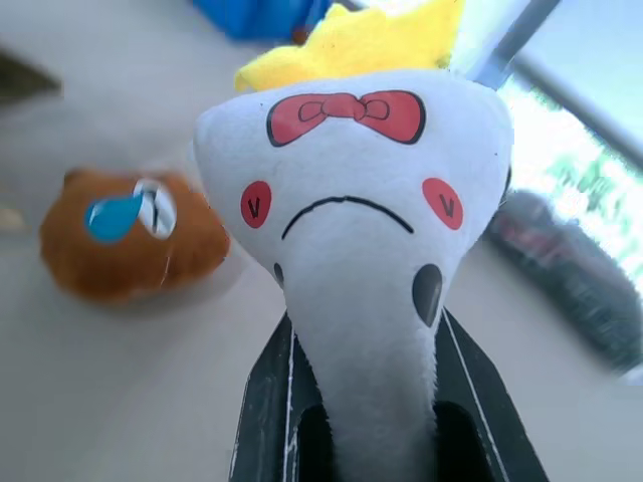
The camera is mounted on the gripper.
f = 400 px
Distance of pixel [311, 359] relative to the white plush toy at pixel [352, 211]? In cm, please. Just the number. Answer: 2.4
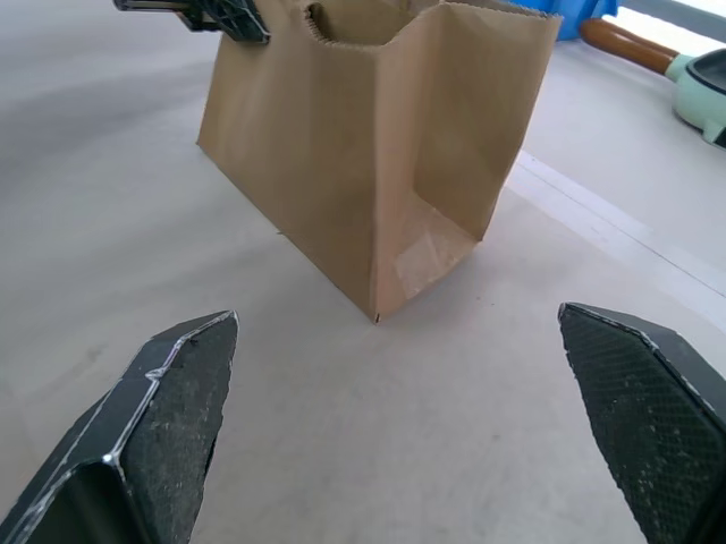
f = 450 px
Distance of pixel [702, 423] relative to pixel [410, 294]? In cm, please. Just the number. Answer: 18.2
